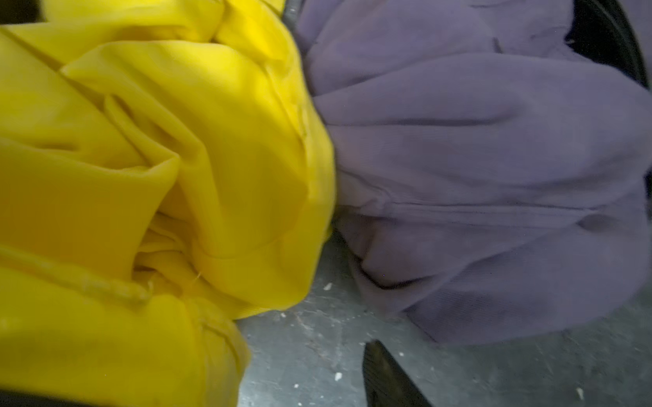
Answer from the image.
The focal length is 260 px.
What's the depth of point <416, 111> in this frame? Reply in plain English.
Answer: Roughly 0.143 meters.
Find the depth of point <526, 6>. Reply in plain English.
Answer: Its depth is about 0.215 meters.
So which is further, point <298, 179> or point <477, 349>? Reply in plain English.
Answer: Farther: point <477, 349>
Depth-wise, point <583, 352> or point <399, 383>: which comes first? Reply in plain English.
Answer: That's point <399, 383>.
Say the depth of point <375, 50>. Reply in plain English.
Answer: The depth is 0.147 meters.
